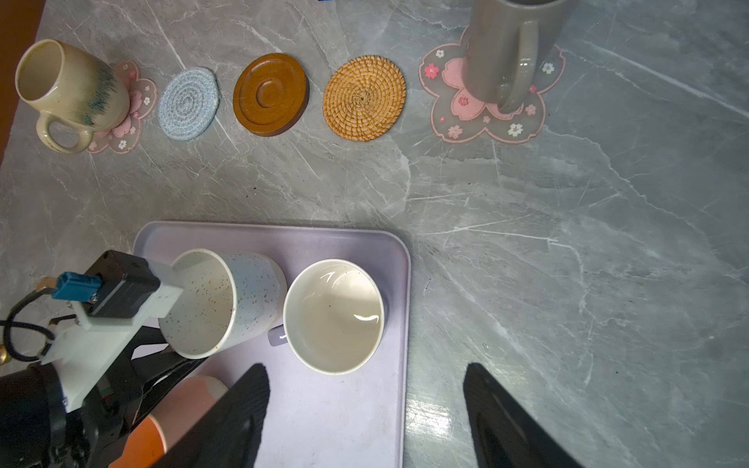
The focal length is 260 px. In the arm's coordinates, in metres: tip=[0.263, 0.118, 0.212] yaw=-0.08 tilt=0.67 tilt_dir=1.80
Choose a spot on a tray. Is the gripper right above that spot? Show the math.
Tray: at (334, 420)
Spot straight below the gripper: (405, 307)
Offset right in the picture ≈ -0.080 m
Offset up in the picture ≈ -0.113 m
Picture right, in the arm's axes = (cos(yaw), sin(yaw)) = (cos(-0.08), sin(-0.08)) = (0.997, -0.080)
Picture up, in the arm's axes = (-sin(yaw), cos(yaw)) = (0.080, 0.997)
Move = offset right × picture right + offset up × picture up = -0.080 × (0.997, -0.080) + (-0.113) × (0.080, 0.997) = (-0.089, -0.106) m
New position = tip + move = (0.263, 0.118) + (-0.089, -0.106) = (0.174, 0.012) m
Length of the move = √((-0.089)² + (-0.106)²) = 0.138 m
Lined up (within 0.02 m)? 0.138 ≥ 0.02, so no
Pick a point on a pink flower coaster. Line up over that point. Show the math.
Pink flower coaster: at (464, 116)
Spot straight below the gripper: (405, 307)
Offset right in the picture ≈ 0.072 m
Offset up in the picture ≈ 0.200 m
Picture right, in the arm's axes = (cos(yaw), sin(yaw)) = (cos(-0.08), sin(-0.08)) = (0.997, -0.080)
Picture up, in the arm's axes = (-sin(yaw), cos(yaw)) = (0.080, 0.997)
Move = offset right × picture right + offset up × picture up = 0.072 × (0.997, -0.080) + 0.200 × (0.080, 0.997) = (0.088, 0.194) m
New position = tip + move = (0.263, 0.118) + (0.088, 0.194) = (0.351, 0.312) m
Length of the move = √(0.088² + 0.194²) = 0.213 m
Lined up already (within 0.02 m)? 0.213 ≥ 0.02, so no
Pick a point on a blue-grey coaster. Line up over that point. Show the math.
Blue-grey coaster: at (188, 104)
Spot straight below the gripper: (405, 307)
Offset right in the picture ≈ -0.310 m
Offset up in the picture ≈ 0.265 m
Picture right, in the arm's axes = (cos(yaw), sin(yaw)) = (cos(-0.08), sin(-0.08)) = (0.997, -0.080)
Picture up, in the arm's axes = (-sin(yaw), cos(yaw)) = (0.080, 0.997)
Move = offset right × picture right + offset up × picture up = -0.310 × (0.997, -0.080) + 0.265 × (0.080, 0.997) = (-0.288, 0.289) m
New position = tip + move = (0.263, 0.118) + (-0.288, 0.289) = (-0.025, 0.407) m
Length of the move = √((-0.288)² + 0.289²) = 0.408 m
Lined up already (within 0.02 m)? 0.408 ≥ 0.02, so no
